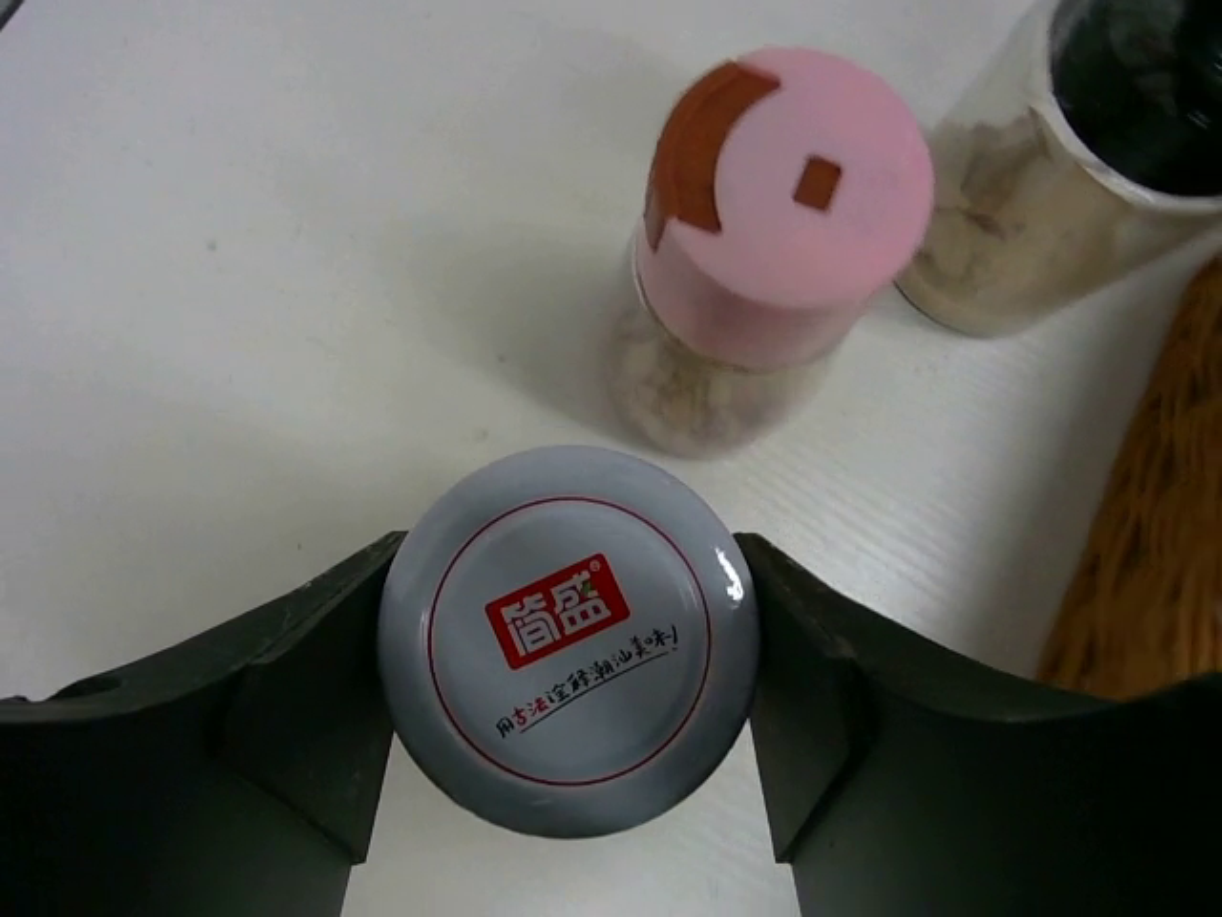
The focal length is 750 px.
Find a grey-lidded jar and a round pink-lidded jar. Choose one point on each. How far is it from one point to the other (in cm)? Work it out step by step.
Grey-lidded jar: at (569, 625), depth ≈ 11.2 cm
Round pink-lidded jar: at (791, 176), depth ≈ 12.2 cm
Difference in the image plane ≈ 8.0 cm
Depth difference = 12.2 − 11.2 = 1.0 cm
Distance = √(difference in the image plane² + depth difference²) = √(8.0² + 1.0²) = 8.1 cm
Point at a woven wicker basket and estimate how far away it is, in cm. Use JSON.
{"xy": [1138, 625], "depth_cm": 17.8}
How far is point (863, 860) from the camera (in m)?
0.073
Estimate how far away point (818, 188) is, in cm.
12.2
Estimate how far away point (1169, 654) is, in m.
0.162
